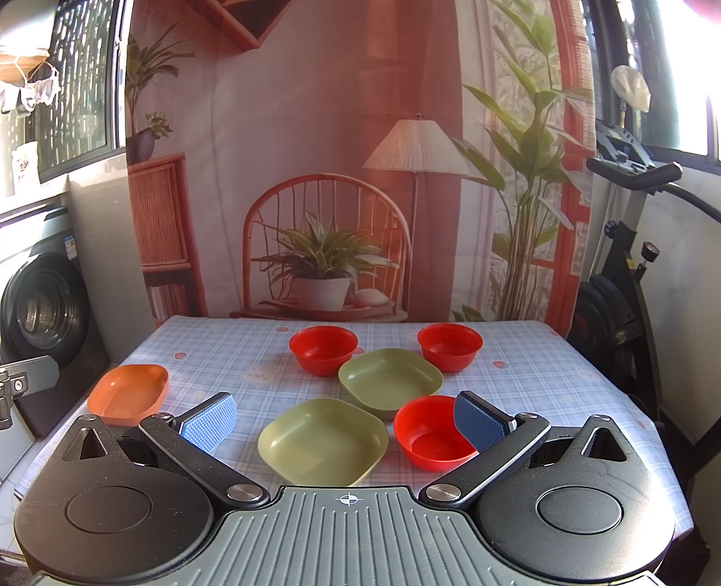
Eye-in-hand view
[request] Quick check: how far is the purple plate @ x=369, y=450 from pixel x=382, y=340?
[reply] This image doesn't seem to have a purple plate in it.
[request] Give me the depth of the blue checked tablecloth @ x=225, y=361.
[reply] 609 mm
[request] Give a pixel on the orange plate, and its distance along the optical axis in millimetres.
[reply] x=129, y=395, 492 mm
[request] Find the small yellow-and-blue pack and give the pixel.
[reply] I'd need a view that shows the small yellow-and-blue pack, and this one doesn't.
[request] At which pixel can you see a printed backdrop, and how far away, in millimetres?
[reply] x=325, y=180, 714 mm
